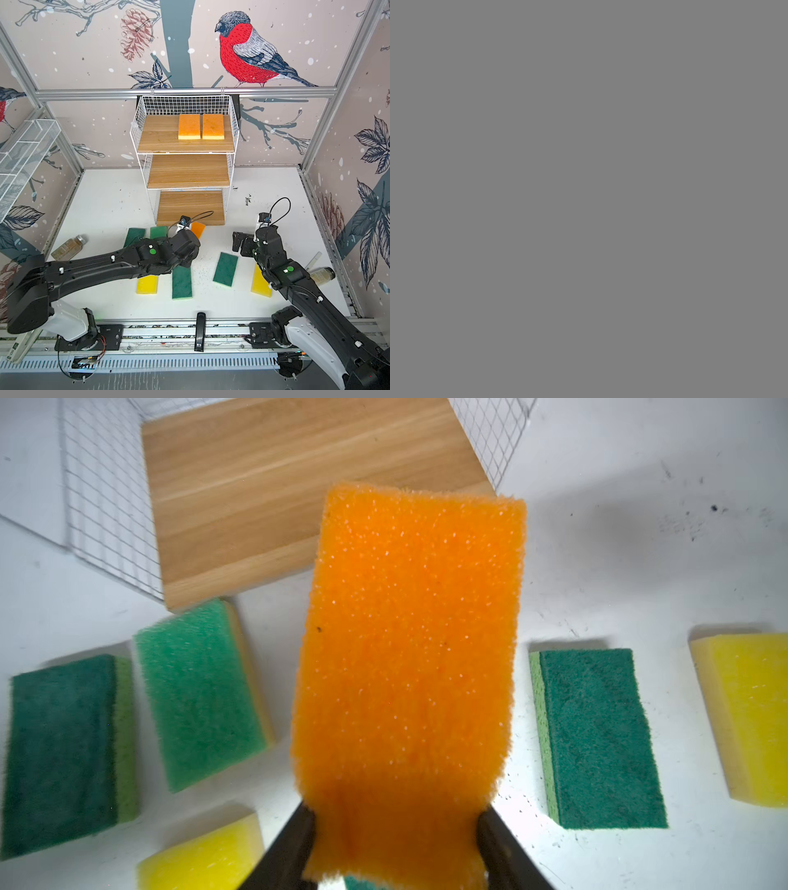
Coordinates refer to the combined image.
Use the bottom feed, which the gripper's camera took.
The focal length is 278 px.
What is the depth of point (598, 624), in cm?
23.7
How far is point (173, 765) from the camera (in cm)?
19.0
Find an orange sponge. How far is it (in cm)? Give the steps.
Pixel: (409, 653)
Edge pixels: (297, 680), (514, 699)
Apparent size = √((514 - 297)² + (699 - 680)²) = 218 px
Real size ≈ 6.6 cm
Depth = focal length · real size / apparent size = 278 · 6.6 / 218 = 8.4 cm
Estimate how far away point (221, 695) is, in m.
0.20
